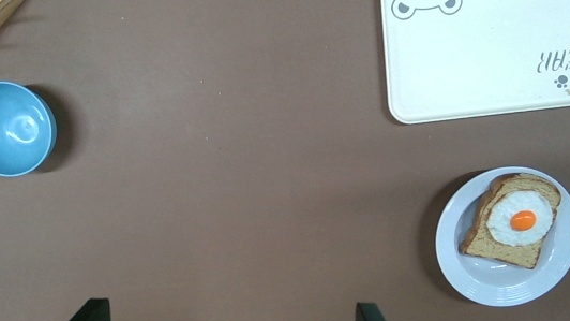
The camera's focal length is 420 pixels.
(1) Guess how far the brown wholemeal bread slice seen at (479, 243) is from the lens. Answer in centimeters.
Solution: 63.1
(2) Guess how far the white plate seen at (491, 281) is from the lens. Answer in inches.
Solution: 25.5
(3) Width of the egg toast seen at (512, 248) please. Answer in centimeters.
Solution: 10.5
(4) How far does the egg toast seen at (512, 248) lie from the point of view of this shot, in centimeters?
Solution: 62.7
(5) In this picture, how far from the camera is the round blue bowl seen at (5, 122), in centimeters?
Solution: 62.8
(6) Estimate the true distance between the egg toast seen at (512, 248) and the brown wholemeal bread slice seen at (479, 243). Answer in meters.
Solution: 0.049
